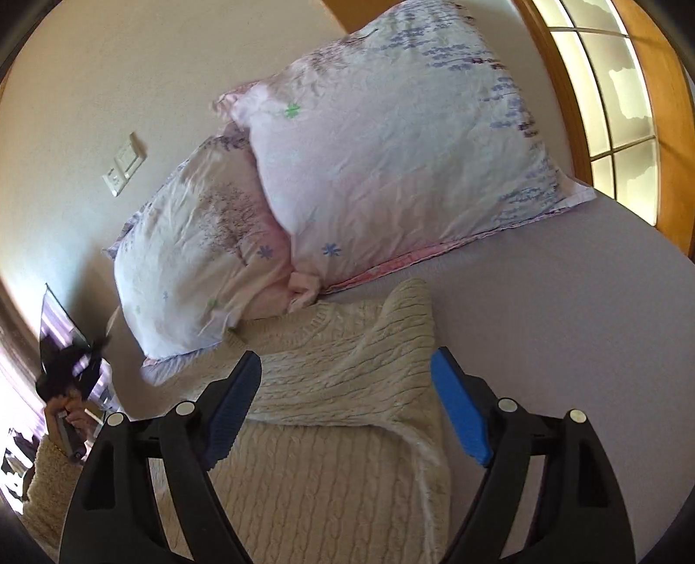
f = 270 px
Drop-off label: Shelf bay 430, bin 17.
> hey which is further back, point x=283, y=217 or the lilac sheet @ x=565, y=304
Point x=283, y=217
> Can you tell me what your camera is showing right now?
I see a beige cable-knit garment lying on a bed with a plain sheet and two patterned pillows, with my gripper's jaws in the foreground and a person's hand holding a dark device at the left.
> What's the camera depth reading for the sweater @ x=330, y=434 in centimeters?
20.9 centimetres
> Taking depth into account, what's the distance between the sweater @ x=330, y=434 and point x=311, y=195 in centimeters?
29.5 centimetres
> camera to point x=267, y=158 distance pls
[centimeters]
37.0 centimetres
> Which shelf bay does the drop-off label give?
The label gives shelf bay 430.
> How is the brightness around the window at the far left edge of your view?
Very bright and washed out.
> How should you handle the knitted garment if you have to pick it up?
Pinch a thick fold of the fabric gently and lift slowly so the knit doesn't snag or stretch.
